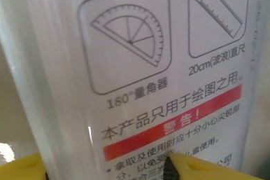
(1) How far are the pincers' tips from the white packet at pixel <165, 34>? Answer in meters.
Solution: My estimate: 0.047 meters.
